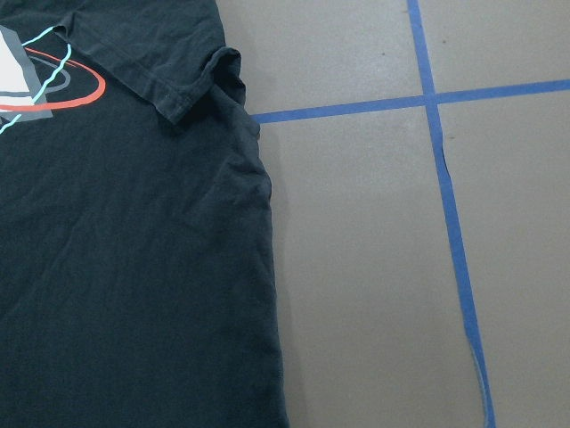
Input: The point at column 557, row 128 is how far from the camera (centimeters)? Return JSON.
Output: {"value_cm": 33.0}
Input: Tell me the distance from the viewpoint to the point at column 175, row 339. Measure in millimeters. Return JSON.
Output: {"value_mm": 311}
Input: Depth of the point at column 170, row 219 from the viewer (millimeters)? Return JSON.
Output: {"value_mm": 342}
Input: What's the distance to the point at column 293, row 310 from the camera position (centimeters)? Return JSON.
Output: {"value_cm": 31.1}
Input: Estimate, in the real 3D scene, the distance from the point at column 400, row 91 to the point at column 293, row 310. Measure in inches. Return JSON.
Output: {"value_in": 8.2}
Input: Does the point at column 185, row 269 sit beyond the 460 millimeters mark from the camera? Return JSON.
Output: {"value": false}
